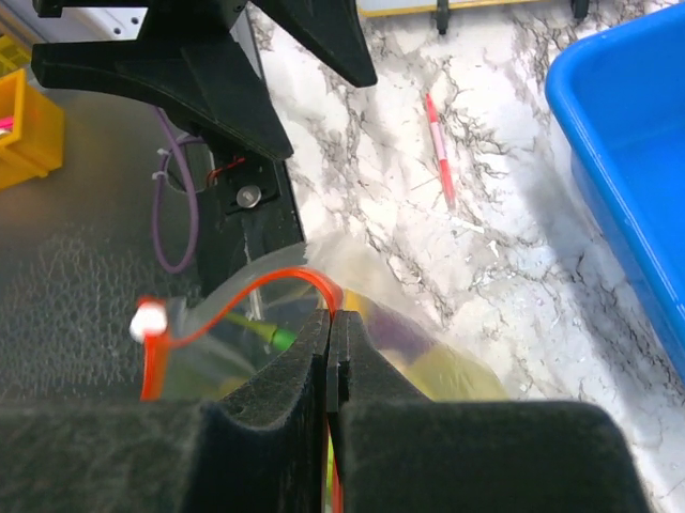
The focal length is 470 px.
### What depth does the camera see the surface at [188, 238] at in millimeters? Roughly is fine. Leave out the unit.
543

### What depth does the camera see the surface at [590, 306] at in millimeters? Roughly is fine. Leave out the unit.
391

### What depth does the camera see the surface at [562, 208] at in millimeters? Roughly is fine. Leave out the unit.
428

